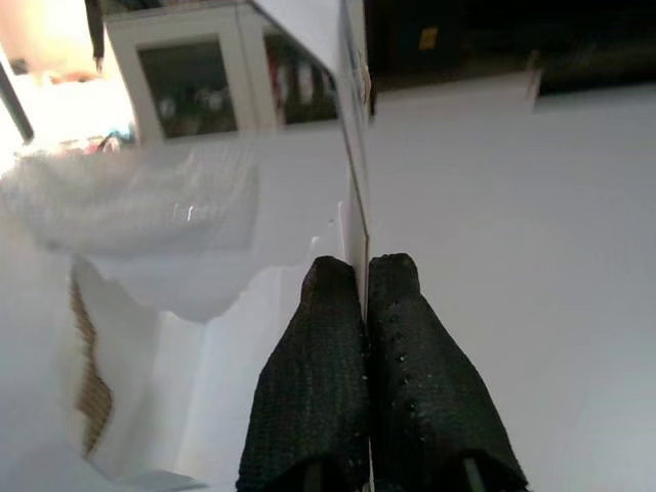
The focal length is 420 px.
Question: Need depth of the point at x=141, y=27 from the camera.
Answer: 97.1 cm from the camera.

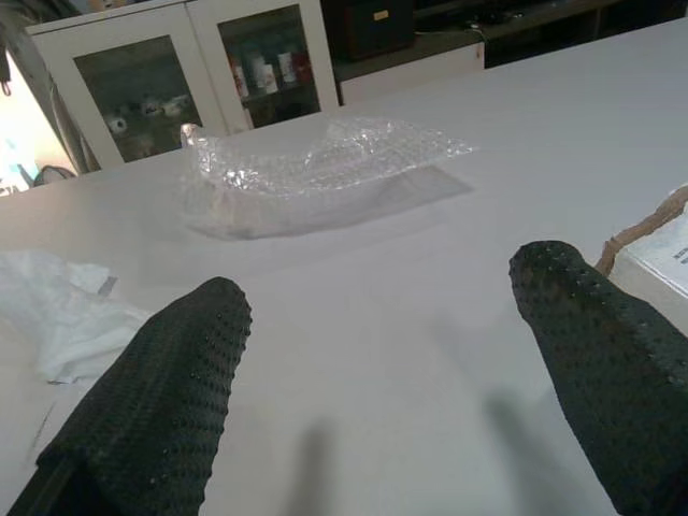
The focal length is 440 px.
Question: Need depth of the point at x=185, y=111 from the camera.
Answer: 107.4 cm from the camera.

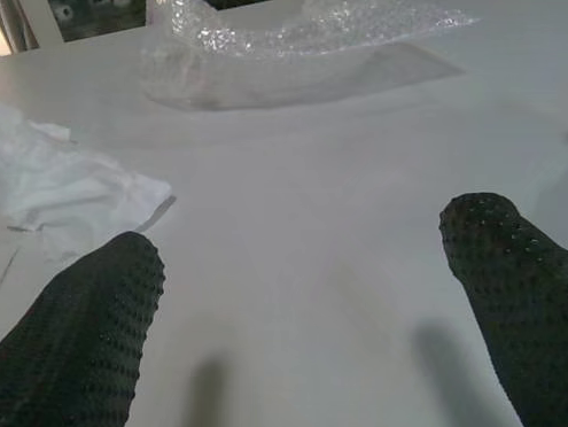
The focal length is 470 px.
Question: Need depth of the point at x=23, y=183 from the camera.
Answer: 22.0 cm from the camera.

